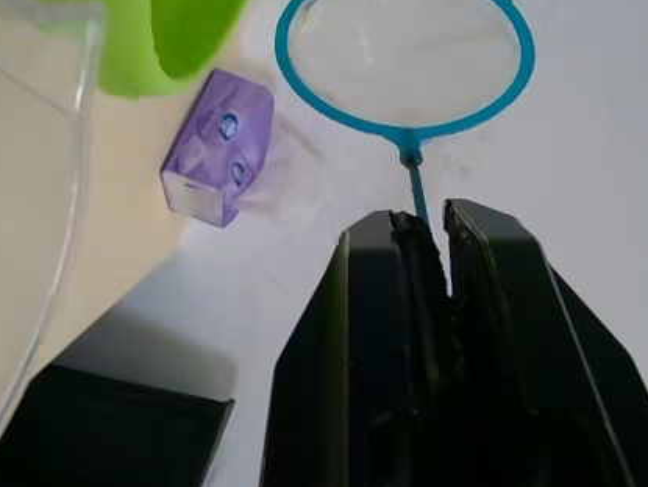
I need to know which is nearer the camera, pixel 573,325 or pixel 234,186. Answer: pixel 573,325
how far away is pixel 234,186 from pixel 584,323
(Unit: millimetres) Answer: 479
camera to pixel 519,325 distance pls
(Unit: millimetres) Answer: 62
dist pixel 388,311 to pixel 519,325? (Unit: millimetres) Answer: 14
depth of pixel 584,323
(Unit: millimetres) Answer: 65
